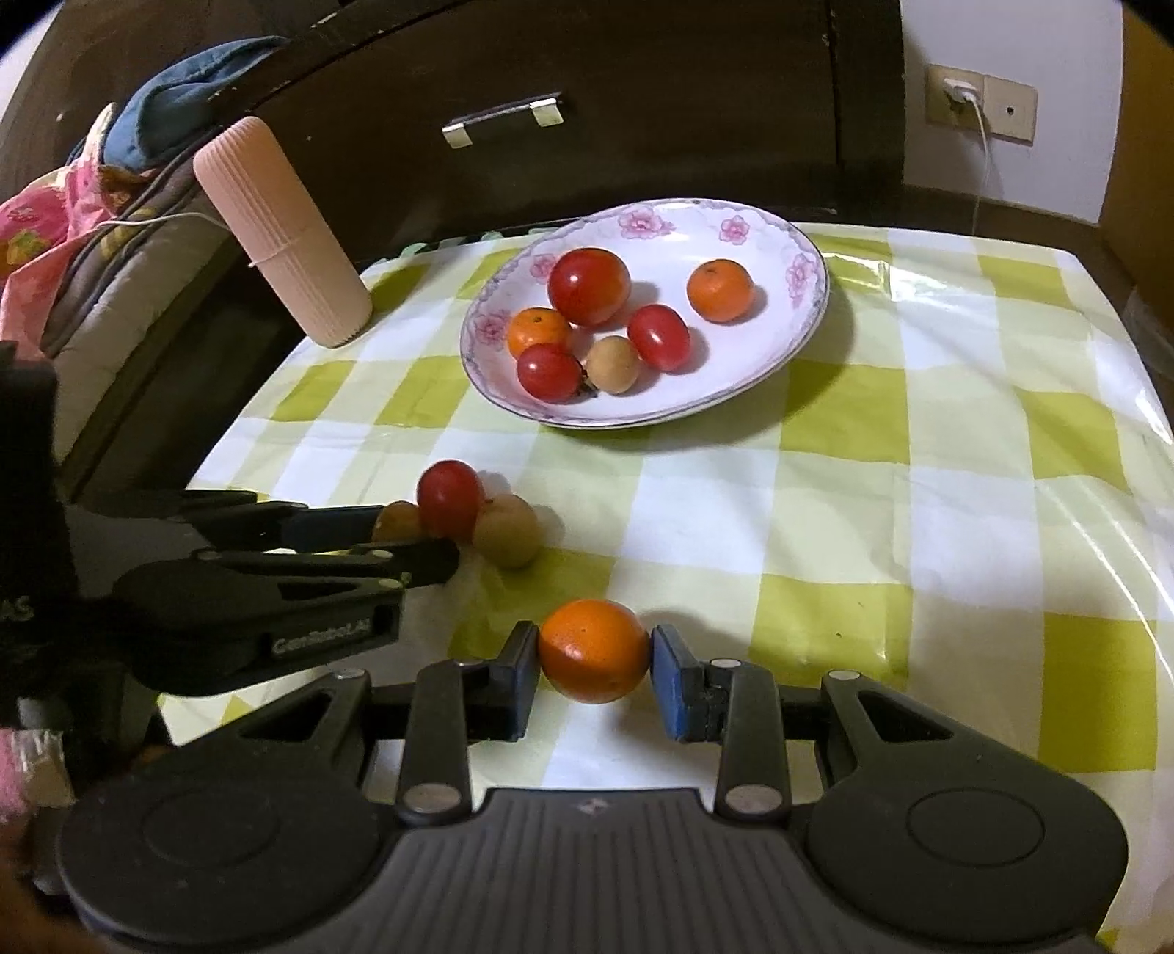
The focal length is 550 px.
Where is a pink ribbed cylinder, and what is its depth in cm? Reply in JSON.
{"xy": [246, 173], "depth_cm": 24.6}
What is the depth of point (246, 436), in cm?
34.3
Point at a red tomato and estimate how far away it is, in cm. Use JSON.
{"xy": [588, 286], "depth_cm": 25.7}
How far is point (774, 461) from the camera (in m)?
0.21
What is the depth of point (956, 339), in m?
0.21
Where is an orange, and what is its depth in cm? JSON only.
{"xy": [593, 643], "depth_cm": 13.1}
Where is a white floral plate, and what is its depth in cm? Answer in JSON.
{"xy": [662, 240], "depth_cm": 29.9}
